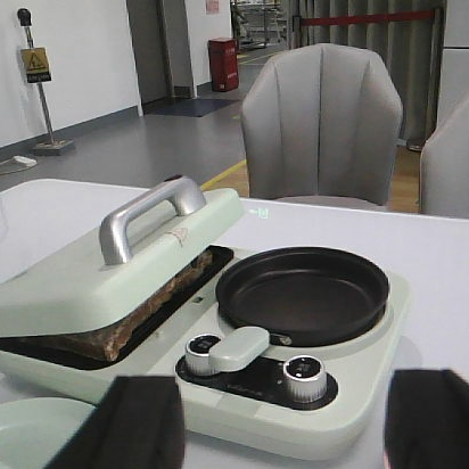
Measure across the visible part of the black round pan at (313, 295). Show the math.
Physical size: about 15.7 cm
Edge pixels: (216, 297), (387, 297)
Size in the image = 387 - 216 = 171 px
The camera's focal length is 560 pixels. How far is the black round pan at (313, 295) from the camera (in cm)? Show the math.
Distance = focal length * physical size / size in the image = 560 * 15.7 / 171 = 51.4 cm
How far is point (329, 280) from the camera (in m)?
0.583
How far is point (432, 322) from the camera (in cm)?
60.6
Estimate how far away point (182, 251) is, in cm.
50.4
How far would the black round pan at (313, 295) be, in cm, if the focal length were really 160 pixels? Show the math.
Distance = focal length * physical size / size in the image = 160 * 15.7 / 171 = 14.7 cm
